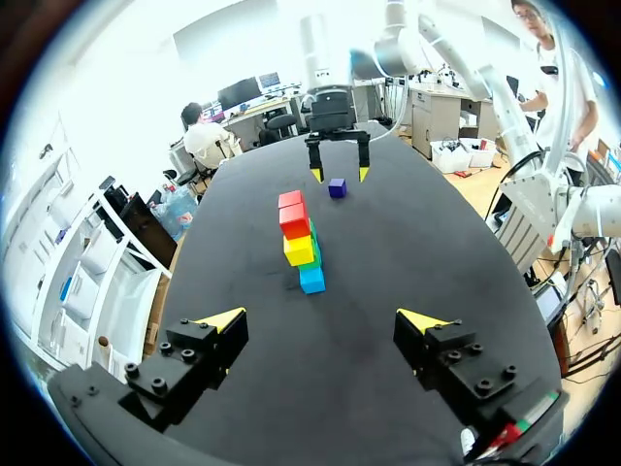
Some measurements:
The blue cube near (311, 277) measures 3 cm across.
The depth of the blue cube near (311, 277) is 28 cm.
From the image, the width of the red cube near (294, 218) is estimated at 3 cm.
Of the red cube near (294, 218) and the purple cube near (337, 186), the shallower in depth is the red cube.
